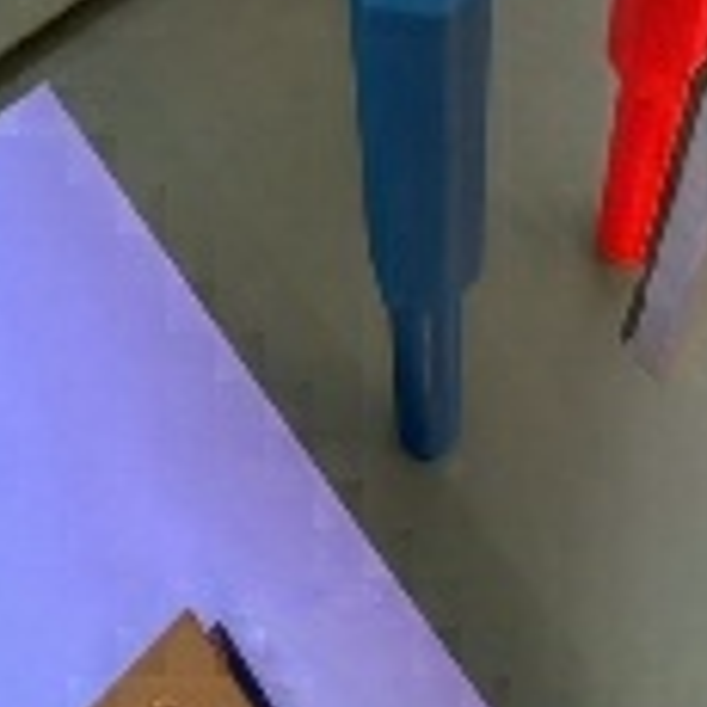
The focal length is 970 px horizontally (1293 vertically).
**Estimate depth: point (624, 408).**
~0.221m

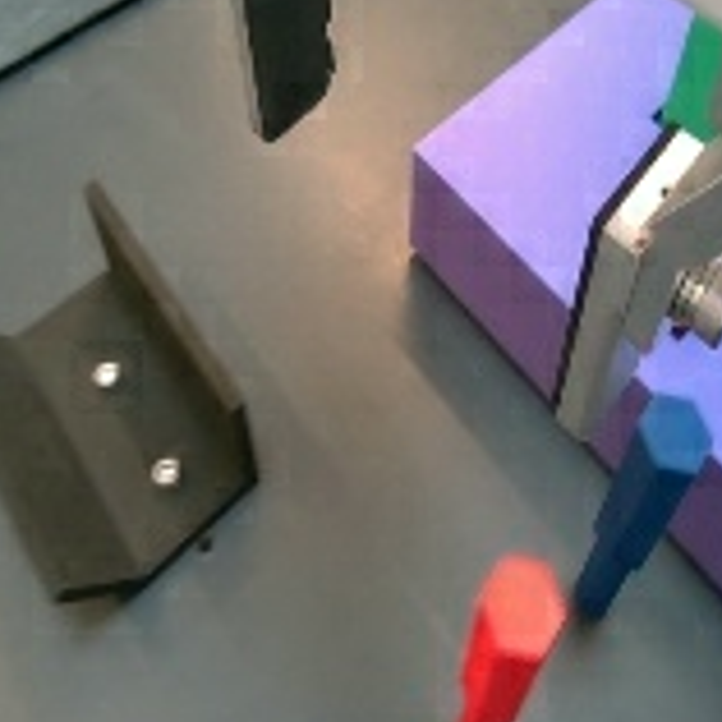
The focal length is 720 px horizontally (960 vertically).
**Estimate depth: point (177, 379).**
~0.334m

